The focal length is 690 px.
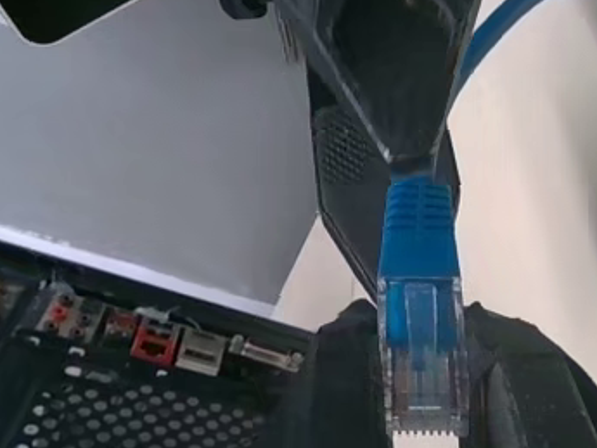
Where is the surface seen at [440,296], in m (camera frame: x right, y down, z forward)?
(0.018, 0.009, 0.084)

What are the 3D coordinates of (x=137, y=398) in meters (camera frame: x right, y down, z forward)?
(-0.072, 0.079, 0.311)

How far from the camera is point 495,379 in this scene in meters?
0.074

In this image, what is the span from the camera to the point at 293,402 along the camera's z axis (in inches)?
2.73

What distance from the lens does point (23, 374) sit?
30.3 centimetres

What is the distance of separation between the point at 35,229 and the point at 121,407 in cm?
56.9

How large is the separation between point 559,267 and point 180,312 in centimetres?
20.8

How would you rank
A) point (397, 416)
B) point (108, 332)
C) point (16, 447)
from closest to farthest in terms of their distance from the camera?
point (397, 416)
point (16, 447)
point (108, 332)

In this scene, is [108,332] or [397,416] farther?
[108,332]

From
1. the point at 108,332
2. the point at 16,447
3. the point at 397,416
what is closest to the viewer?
the point at 397,416

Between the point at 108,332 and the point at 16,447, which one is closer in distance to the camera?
the point at 16,447

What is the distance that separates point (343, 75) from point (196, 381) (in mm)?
265

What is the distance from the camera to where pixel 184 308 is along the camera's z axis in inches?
14.20

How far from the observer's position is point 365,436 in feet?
0.207

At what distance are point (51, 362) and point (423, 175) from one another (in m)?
0.269

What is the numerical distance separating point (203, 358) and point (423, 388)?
10.63 inches

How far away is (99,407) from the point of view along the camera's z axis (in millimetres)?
303

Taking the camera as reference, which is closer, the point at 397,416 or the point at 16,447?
the point at 397,416

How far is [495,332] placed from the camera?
8.1 centimetres

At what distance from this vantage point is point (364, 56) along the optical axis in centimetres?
8.5

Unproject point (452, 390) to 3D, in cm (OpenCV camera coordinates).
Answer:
(1.8, 2.0, 7.8)

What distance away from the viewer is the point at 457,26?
0.087m
